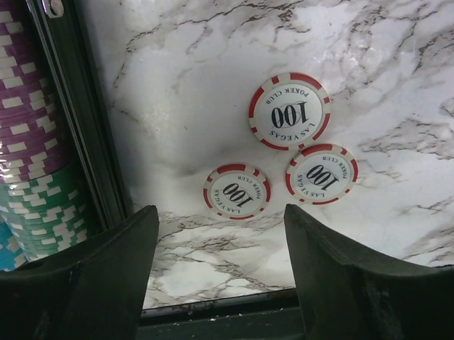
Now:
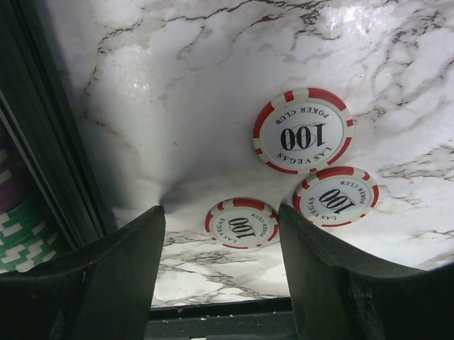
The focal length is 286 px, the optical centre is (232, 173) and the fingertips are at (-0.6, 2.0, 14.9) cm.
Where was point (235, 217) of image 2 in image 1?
[238, 198]
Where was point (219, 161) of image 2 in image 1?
[222, 141]
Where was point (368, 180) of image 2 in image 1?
[346, 155]
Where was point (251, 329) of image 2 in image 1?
[261, 331]
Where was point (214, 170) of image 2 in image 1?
[218, 150]
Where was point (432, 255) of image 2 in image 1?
[423, 233]
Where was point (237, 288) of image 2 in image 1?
[244, 279]
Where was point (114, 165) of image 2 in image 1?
[134, 150]
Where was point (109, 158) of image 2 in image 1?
[130, 144]
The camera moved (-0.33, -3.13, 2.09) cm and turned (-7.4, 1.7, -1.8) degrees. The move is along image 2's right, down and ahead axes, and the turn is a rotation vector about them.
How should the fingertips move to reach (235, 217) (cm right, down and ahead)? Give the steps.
In image 1: (238, 198)
Lens distortion: small
Corrected for the turn = (238, 198) rotated by (7.4, -1.7, 1.8) degrees = (229, 161)
Parallax in y = 161 - 217 = -56 px
Pixels from centre = 161 - 173 = -12 px
Depth = (focal length * move down - pixels from centre * move ahead) / parallax = (286 * (-3.13) - (-12) * 2.09) / (-56) = (-895.18 - (-25.08)) / (-56) = -870.1 / (-56) = 15.5 cm
Right of the camera = (x - centre x) * depth / focal length = (235 - 232) * 15.5 / 286 = 0.2 cm
Down from the camera = (y - centre y) * depth / focal length = (217 - 173) * 15.5 / 286 = 2.4 cm
From the fingertips = (right, down, depth) - fingertips = (0.2, 2.4, 15.5) - (-0.6, 2.0, 14.9) = (0.8, 0.4, 0.6) cm
Between the fingers? yes
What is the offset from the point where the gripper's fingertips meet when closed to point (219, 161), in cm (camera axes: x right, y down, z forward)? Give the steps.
In image 1: (222, 141)
Lens distortion: small
Corrected for the turn = (222, 141) rotated by (7.4, -1.7, 1.8) degrees = (215, 102)
Parallax in y = 102 - 161 = -59 px
Pixels from centre = 102 - 173 = -71 px
Depth = (focal length * move down - pixels from centre * move ahead) / parallax = (286 * (-3.13) - (-71) * 2.09) / (-59) = (-895.18 - (-148.39)) / (-59) = -746.79 / (-59) = 12.7 cm
Right of the camera = (x - centre x) * depth / focal length = (219 - 232) * 12.7 / 286 = -0.6 cm
Down from the camera = (y - centre y) * depth / focal length = (161 - 173) * 12.7 / 286 = -0.5 cm
From the fingertips = (right, down, depth) - fingertips = (-0.6, -0.5, 12.7) - (-0.6, 2.0, 14.9) = (0.0, -2.5, -2.2) cm
Between the fingers? no
